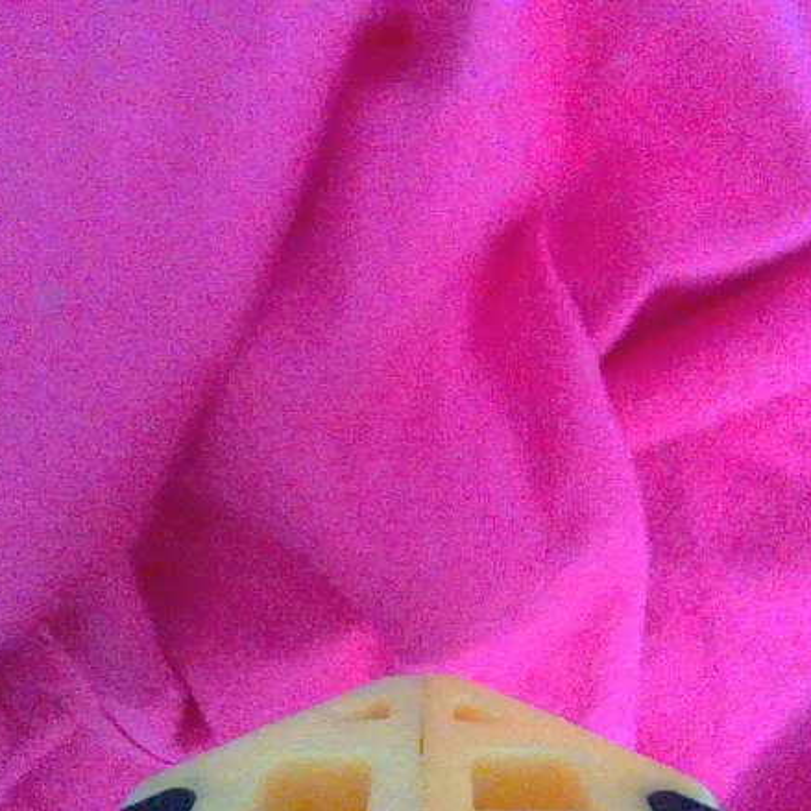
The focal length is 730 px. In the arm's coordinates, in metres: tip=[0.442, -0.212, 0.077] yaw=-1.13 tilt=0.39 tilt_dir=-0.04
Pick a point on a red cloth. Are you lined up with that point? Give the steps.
Red cloth: pixel (279, 355)
Where the gripper would land: (405, 681)
Error right in the picture ≈ -0.017 m
Error up in the picture ≈ 0.047 m
Picture right, in the arm's axes = (cos(yaw), sin(yaw)) = (cos(-1.13), sin(-1.13)) = (0.427, -0.904)
Picture up, in the arm's axes = (-sin(yaw), cos(yaw)) = (0.904, 0.427)
Move = error right × picture right + error up × picture up = -0.017 × (0.427, -0.904) + 0.047 × (0.904, 0.427) = (0.035, 0.035) m
Goal = tip + move = (0.442, -0.212) + (0.035, 0.035) = (0.477, -0.177) m
Distance to move = √(0.035² + 0.035²) = 0.049 m
Lined up (within 0.02 m)? 0.049 ≥ 0.02, so no
